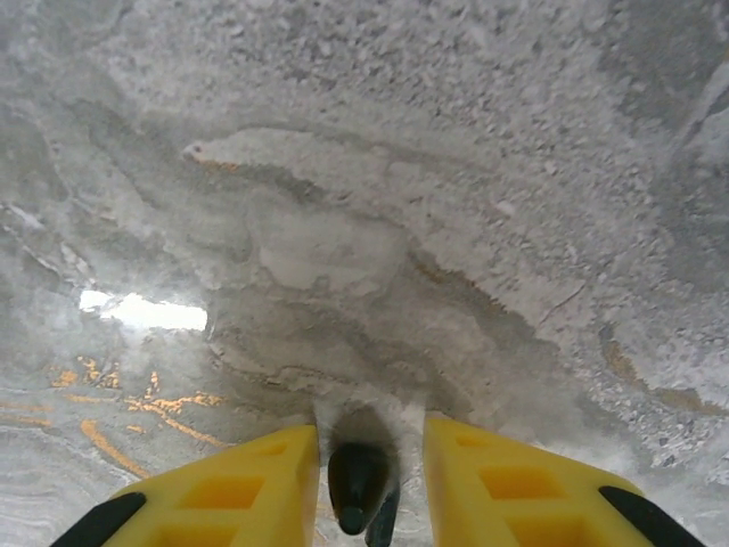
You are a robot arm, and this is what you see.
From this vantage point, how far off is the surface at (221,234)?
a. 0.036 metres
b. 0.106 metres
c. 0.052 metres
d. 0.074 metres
d
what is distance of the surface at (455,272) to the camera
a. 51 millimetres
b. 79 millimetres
b
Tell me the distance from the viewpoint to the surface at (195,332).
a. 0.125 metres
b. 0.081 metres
b
